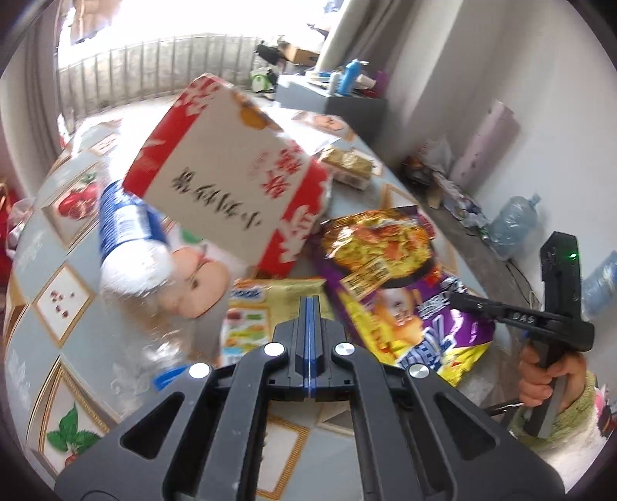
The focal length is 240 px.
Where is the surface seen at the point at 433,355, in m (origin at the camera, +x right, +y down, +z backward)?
(0.115, 0.103, -0.184)

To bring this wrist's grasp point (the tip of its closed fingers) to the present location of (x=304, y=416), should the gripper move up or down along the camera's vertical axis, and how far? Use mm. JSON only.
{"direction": "down", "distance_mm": 91}

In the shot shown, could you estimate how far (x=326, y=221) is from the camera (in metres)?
0.257

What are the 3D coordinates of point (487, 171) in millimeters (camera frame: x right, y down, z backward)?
(1266, -529, -1293)

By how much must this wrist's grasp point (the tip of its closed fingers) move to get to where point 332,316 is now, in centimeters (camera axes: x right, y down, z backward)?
(1.9, 2.6, -6.5)

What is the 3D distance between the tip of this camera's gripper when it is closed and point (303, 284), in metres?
0.063

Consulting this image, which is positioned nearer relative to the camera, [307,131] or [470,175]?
[307,131]

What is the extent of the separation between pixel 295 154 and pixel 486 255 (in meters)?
1.428

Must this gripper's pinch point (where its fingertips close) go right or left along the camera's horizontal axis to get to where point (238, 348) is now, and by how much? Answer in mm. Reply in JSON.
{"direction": "left", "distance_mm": 49}

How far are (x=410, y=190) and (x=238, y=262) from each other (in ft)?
4.336

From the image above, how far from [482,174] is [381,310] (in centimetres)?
173.6

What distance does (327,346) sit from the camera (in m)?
0.084

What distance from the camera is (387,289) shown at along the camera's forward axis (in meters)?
0.213

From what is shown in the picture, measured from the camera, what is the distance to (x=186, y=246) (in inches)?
7.99

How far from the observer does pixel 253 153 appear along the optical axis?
19.4 centimetres

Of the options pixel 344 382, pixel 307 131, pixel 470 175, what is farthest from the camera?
pixel 470 175

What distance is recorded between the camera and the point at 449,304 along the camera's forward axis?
21.8cm

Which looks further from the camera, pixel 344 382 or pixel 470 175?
pixel 470 175

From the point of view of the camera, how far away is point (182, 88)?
1564 millimetres

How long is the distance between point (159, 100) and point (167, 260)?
2133mm

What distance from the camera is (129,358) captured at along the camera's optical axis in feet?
0.417

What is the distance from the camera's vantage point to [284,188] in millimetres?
209

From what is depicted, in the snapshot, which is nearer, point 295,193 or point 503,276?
point 295,193

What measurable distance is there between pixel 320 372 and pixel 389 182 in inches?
13.83

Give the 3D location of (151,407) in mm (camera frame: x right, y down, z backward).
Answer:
(-45, 46, -44)

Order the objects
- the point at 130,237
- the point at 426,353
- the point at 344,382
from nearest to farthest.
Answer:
the point at 344,382 < the point at 130,237 < the point at 426,353

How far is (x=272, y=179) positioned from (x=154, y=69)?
7.247ft
